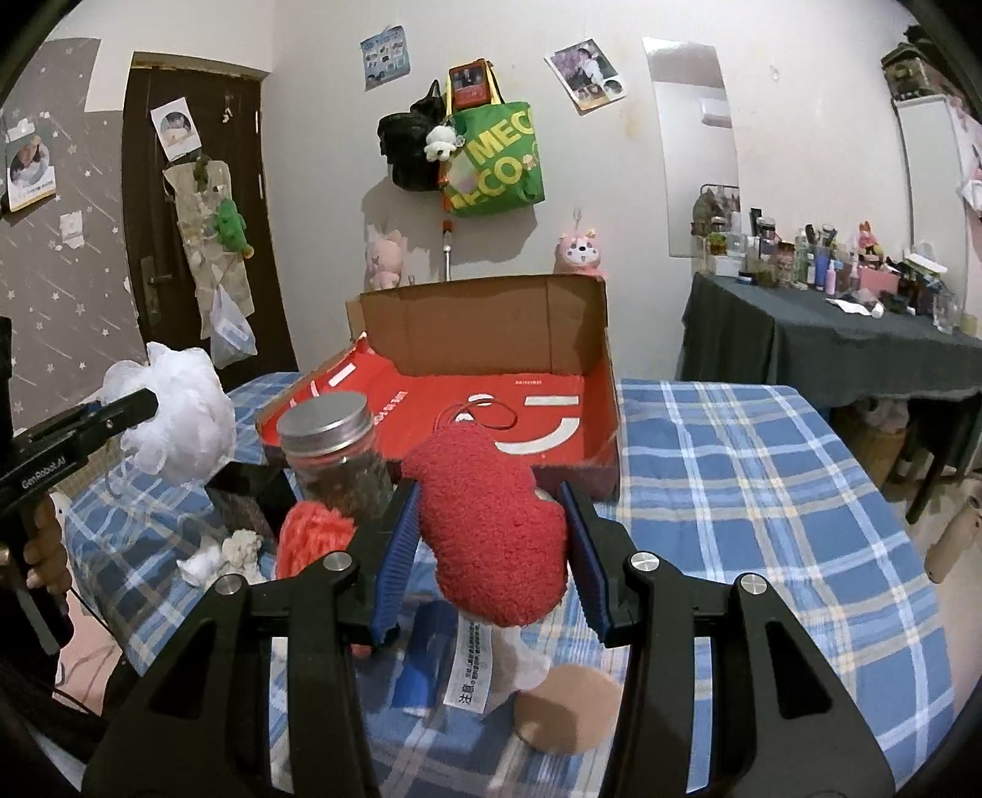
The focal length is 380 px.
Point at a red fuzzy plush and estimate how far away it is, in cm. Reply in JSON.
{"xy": [496, 541], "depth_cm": 9.5}
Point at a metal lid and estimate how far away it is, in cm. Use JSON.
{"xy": [329, 422], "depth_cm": 18.4}
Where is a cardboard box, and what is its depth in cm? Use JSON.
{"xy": [526, 342], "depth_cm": 51.2}
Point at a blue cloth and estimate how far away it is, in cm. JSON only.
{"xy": [734, 480], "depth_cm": 27.4}
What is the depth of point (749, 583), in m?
0.061
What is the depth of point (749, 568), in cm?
19.0
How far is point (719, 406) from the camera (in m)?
0.393
